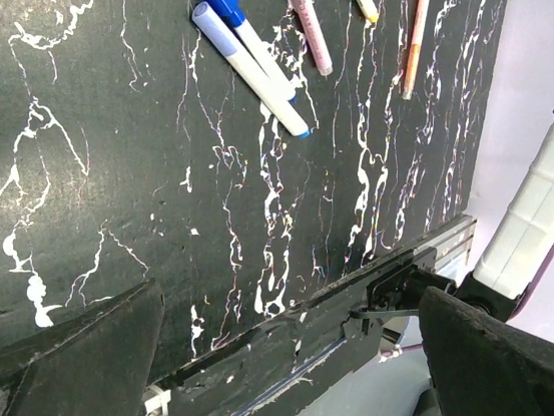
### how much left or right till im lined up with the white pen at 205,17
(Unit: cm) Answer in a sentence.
Measured left/right from the fingertips, the white pen at 205,17 sits 4.7 centimetres to the left.

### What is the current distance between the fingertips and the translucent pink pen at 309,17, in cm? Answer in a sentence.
Distance from the claw tips to the translucent pink pen at 309,17 is estimated at 22.5 centimetres.

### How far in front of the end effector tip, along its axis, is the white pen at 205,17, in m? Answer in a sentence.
Measured along the approach axis, the fingertips are short of the white pen at 205,17 by 0.159 metres.

